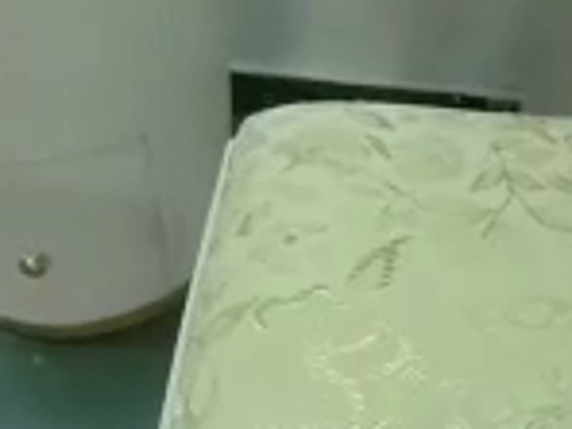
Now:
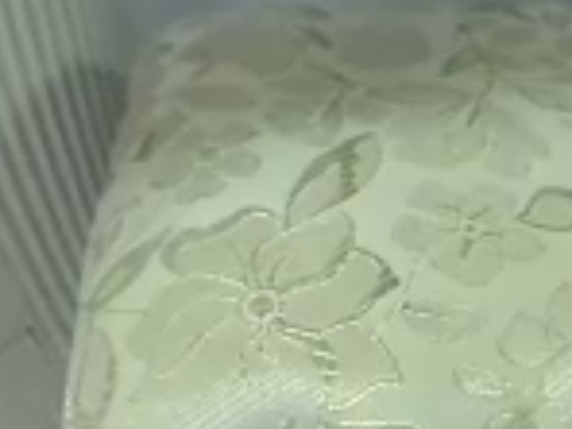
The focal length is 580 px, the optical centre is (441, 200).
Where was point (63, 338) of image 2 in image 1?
[161, 150]
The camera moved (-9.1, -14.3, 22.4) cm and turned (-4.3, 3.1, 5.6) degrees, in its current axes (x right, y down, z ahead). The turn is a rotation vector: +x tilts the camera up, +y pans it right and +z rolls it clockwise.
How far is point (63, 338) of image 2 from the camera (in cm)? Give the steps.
Same point in image 1: (161, 150)
Lens distortion: too large to triangulate
Depth by eye ≈ 30.6 cm
